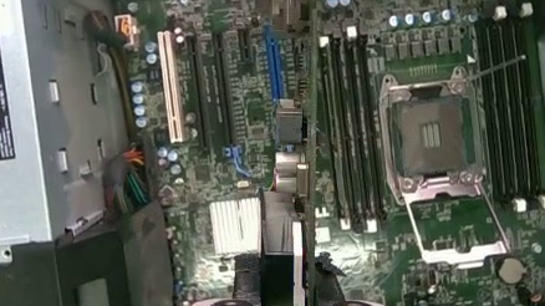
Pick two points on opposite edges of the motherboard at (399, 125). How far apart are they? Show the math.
Physical size ~ 31.0 cm
Opposite edges: (147, 163), (540, 104)
Apparent size = sqrt((540 - 147)**2 + (163 - 104)**2) = 397 px
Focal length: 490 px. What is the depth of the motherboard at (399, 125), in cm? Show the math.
Distance = focal length * physical size / apparent size = 490 * 31.0 / 397 = 38.3 cm
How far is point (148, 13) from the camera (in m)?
0.386
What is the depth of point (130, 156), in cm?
35.0
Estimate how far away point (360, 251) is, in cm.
38.7
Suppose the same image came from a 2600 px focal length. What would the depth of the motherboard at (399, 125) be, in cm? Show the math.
Distance = focal length * physical size / apparent size = 2600 * 31.0 / 397 = 203.0 cm
